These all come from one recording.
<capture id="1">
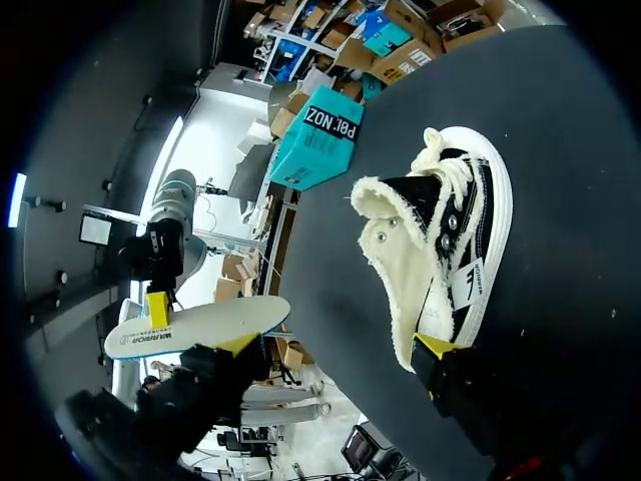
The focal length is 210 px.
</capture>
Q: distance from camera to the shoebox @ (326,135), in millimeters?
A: about 446 mm
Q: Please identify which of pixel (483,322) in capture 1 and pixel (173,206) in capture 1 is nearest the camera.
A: pixel (483,322) in capture 1
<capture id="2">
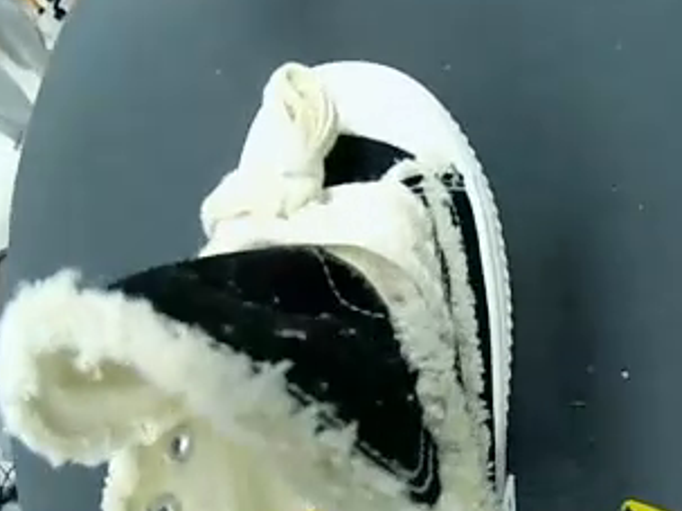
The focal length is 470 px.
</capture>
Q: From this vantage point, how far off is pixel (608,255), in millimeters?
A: about 168 mm
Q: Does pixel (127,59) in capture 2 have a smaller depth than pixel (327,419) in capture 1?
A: yes
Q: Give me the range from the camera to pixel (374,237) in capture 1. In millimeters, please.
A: about 192 mm
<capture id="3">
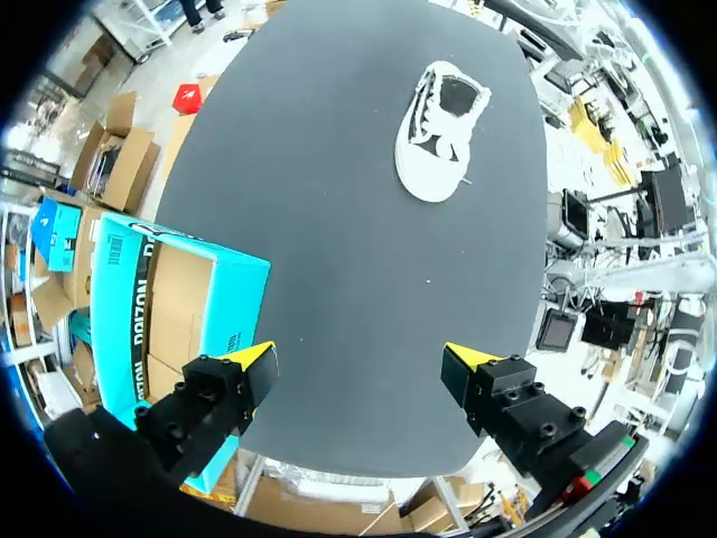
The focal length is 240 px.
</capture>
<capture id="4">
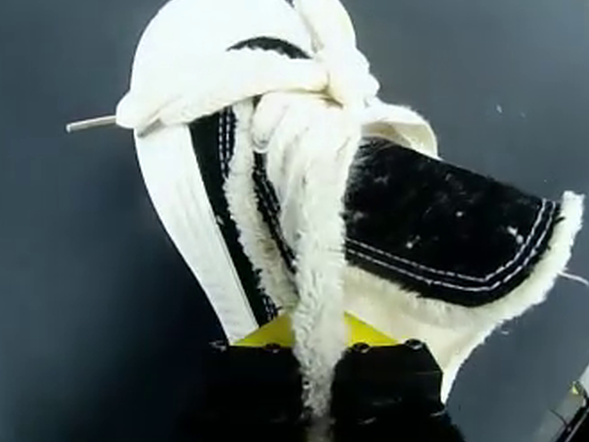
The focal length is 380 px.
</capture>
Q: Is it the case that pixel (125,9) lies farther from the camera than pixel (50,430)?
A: yes
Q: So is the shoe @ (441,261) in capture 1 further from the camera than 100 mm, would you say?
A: yes
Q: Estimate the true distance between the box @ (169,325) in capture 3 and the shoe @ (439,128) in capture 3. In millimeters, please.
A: about 495 mm
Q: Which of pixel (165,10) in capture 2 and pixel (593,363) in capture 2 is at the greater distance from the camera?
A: pixel (165,10) in capture 2
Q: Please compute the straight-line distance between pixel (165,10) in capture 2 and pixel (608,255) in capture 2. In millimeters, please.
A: about 322 mm
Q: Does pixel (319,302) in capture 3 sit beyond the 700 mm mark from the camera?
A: no
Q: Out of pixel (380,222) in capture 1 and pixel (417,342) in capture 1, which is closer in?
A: pixel (417,342) in capture 1
